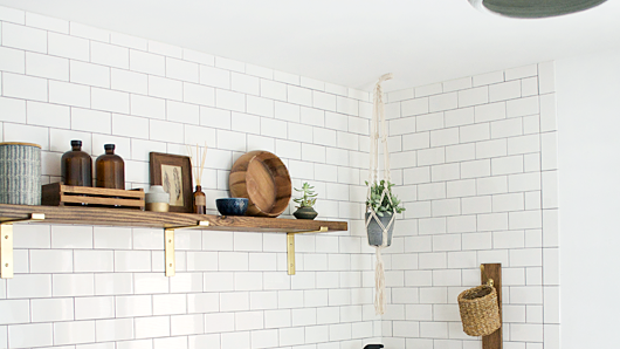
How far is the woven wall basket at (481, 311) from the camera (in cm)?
336.5
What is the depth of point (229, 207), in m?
2.955
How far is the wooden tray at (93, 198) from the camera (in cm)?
247.1
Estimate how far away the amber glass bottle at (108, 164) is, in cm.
259.0
